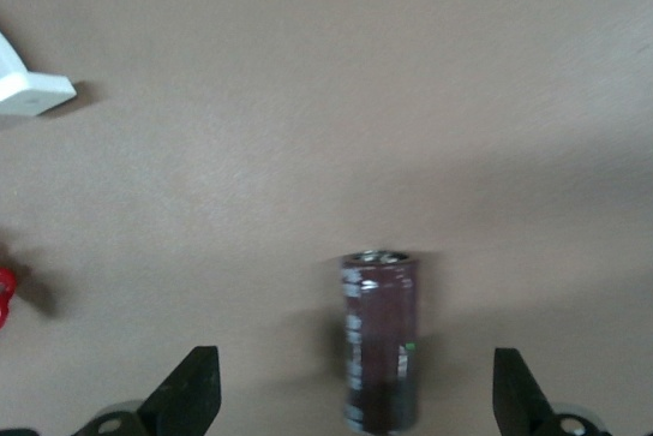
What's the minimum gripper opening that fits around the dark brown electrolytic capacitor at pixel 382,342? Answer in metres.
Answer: approx. 0.024 metres
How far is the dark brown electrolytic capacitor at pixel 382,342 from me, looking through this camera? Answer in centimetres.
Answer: approx. 16.2 centimetres
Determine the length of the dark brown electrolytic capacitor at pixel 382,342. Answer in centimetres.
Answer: approx. 6.5 centimetres
